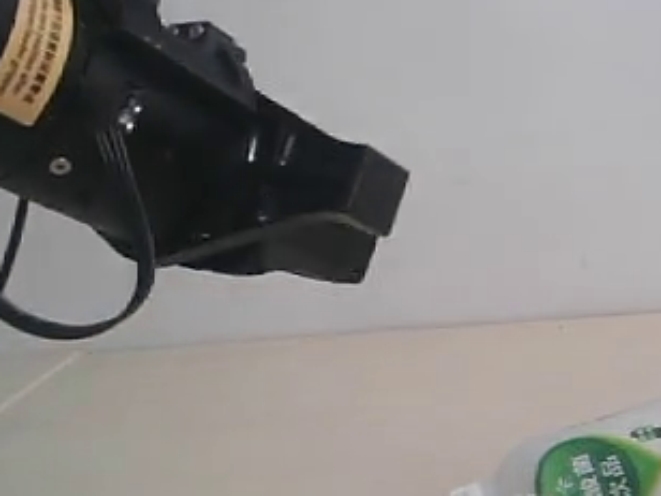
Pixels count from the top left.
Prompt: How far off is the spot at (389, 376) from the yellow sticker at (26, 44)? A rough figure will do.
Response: ~54 cm

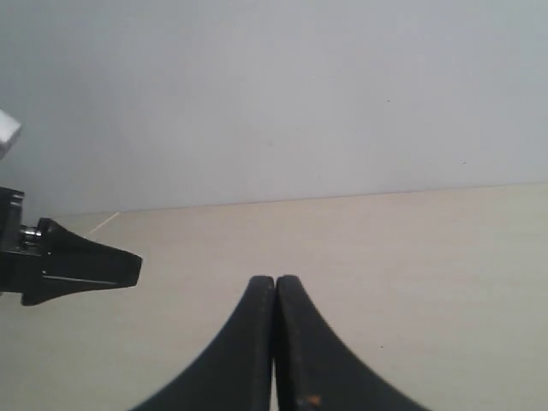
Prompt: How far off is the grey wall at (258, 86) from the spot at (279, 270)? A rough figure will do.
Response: ~33 cm

